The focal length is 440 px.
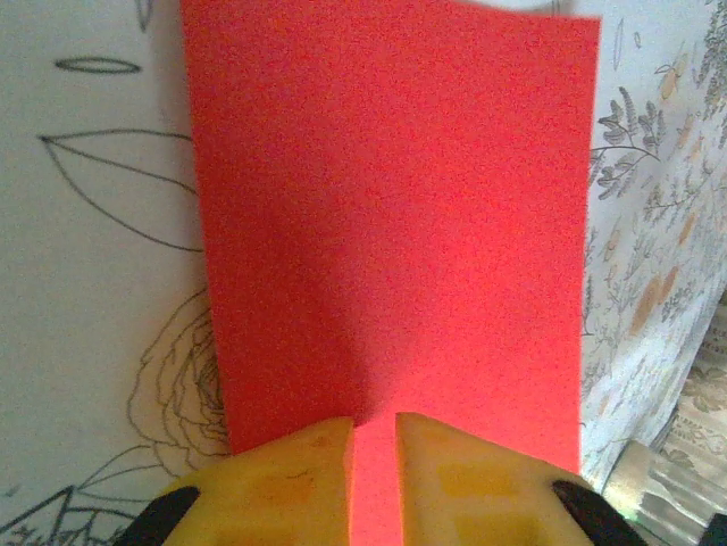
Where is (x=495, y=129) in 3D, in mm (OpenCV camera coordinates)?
(28, -32, 97)

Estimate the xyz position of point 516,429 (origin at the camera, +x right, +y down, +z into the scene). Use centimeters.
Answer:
(4.9, 5.1, 14.5)

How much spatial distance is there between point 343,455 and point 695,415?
0.719 m

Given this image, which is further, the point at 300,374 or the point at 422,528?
the point at 300,374

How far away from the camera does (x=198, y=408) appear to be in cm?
7.0

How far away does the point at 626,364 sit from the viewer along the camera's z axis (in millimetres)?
281

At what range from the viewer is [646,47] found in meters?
0.139

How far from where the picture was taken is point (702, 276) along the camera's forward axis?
37.1 centimetres

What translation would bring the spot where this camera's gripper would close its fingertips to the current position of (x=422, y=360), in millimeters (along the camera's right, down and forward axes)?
(11, -14, 11)

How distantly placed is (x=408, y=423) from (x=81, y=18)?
0.076 meters

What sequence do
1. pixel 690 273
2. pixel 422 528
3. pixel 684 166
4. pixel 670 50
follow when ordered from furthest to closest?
pixel 690 273 > pixel 684 166 > pixel 670 50 > pixel 422 528

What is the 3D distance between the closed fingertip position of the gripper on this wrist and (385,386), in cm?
1.1

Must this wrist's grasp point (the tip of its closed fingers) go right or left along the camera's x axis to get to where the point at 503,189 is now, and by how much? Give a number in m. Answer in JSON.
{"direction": "right", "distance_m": 0.031}

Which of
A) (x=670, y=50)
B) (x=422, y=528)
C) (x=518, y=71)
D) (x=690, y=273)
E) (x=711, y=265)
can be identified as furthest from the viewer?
(x=711, y=265)

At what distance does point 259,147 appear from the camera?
0.063m

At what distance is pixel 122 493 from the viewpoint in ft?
0.214

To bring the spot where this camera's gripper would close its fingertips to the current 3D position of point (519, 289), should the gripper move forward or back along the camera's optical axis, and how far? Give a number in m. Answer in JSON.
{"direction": "forward", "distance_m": 0.029}

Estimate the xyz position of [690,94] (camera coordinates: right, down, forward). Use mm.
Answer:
(136, -75, 185)

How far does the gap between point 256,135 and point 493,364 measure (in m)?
0.093

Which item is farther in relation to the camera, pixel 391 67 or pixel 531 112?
pixel 531 112

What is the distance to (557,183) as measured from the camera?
11.9 centimetres

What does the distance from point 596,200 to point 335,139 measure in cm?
11.8

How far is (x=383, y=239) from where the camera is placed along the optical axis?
8.6cm

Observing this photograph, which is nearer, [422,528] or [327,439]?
[422,528]

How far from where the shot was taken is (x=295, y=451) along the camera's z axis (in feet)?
0.243

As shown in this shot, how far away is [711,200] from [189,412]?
345 mm

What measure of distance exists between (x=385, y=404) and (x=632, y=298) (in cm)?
19.0
